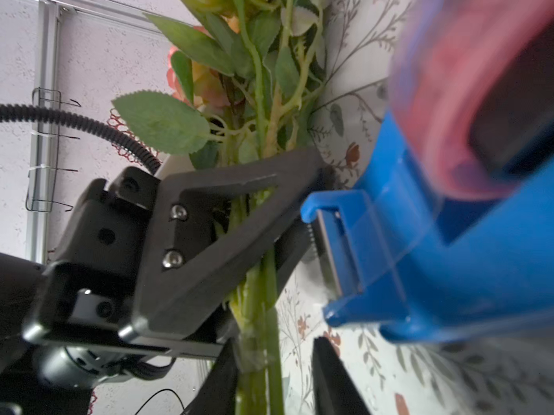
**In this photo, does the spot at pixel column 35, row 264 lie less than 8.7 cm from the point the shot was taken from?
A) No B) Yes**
A) No

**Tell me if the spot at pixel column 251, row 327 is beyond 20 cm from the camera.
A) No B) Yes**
A) No

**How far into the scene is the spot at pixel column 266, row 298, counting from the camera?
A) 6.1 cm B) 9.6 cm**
B) 9.6 cm

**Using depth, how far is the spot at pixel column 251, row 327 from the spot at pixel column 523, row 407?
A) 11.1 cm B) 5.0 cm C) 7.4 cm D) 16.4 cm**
C) 7.4 cm

